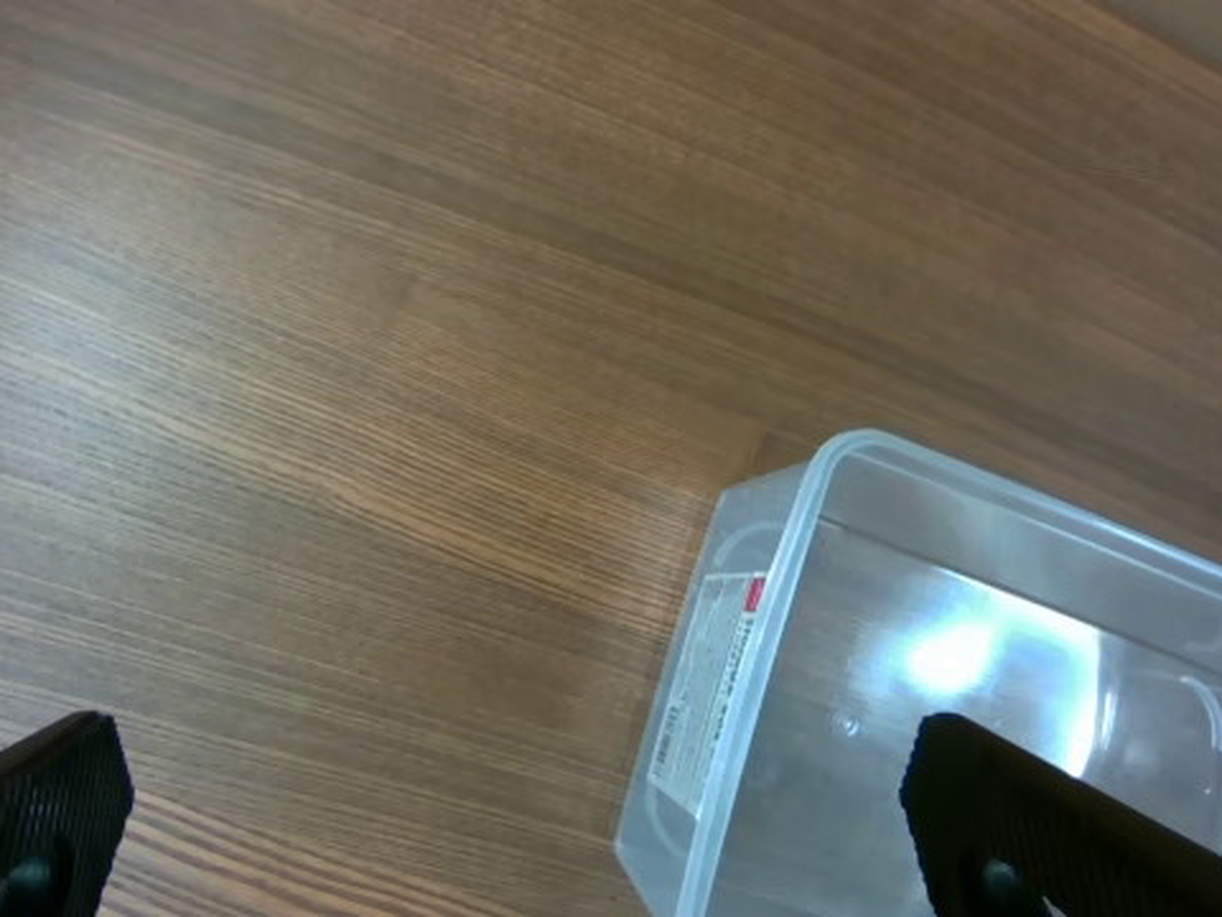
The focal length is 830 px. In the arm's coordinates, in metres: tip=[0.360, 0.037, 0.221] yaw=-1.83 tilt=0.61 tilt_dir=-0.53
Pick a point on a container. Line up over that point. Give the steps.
Container: pixel (910, 589)
Going straight down, the gripper lands at: (409, 620)
Gap right in the picture ≈ 0.221 m
Gap up in the picture ≈ 0.012 m
Picture right, in the arm's axes = (cos(yaw), sin(yaw)) = (cos(-1.83), sin(-1.83)) = (-0.256, -0.967)
Picture up, in the arm's axes = (-sin(yaw), cos(yaw)) = (0.967, -0.256)
Move = gap right * picture right + gap up * picture up = 0.221 * (-0.256, -0.967) + 0.012 * (0.967, -0.256) = (-0.045, -0.217) m
New position = tip + move = (0.360, 0.037) + (-0.045, -0.217) = (0.315, -0.180) m
Length of the move = sqrt((-0.045)^2 + (-0.217)^2) = 0.222 m
Lined up to begin with (within 0.02 m)? 0.222 >= 0.02, so no
